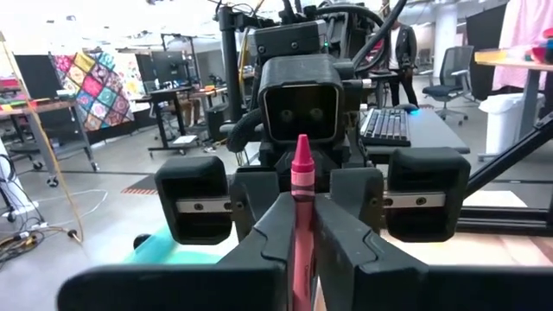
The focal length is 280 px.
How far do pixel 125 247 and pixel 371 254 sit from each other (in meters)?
2.443

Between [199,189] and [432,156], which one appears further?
[199,189]

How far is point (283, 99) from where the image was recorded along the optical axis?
161 millimetres

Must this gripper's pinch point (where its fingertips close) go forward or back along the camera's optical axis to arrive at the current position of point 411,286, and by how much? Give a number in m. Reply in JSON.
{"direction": "back", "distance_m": 0.071}

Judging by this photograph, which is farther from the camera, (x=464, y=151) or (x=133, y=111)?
(x=133, y=111)

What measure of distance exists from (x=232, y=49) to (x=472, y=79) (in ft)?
12.232

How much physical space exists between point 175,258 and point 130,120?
19.066ft

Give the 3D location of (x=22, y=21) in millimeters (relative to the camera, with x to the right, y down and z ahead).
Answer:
(-3820, -2035, 4130)

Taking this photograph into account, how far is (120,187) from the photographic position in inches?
127.58

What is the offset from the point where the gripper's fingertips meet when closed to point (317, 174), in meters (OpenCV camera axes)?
(0.014, -0.008, 0.068)

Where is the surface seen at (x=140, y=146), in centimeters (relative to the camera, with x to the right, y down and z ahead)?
(-240.2, -20.1, 483.0)

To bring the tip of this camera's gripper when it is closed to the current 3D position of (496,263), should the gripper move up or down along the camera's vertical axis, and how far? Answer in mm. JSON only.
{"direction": "down", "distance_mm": 151}

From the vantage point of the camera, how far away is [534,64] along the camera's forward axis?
2097 mm

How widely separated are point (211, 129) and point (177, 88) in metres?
0.789

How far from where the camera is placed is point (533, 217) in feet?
1.737

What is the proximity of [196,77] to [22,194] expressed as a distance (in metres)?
2.872

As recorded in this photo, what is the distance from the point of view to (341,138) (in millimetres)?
178

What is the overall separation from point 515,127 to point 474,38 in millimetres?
2021

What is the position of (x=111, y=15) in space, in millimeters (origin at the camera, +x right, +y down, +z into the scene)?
(-3035, -2583, 5001)

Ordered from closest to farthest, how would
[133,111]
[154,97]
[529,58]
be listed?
[529,58], [154,97], [133,111]

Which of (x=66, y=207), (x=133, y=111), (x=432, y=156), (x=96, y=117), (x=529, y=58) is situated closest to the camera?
(x=432, y=156)

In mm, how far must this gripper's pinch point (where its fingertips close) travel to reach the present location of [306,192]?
11

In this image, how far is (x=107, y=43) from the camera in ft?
16.808

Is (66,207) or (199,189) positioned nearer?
(199,189)

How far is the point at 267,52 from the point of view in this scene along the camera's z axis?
0.213 metres

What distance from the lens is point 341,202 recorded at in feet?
0.486

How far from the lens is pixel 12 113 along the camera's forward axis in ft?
9.860
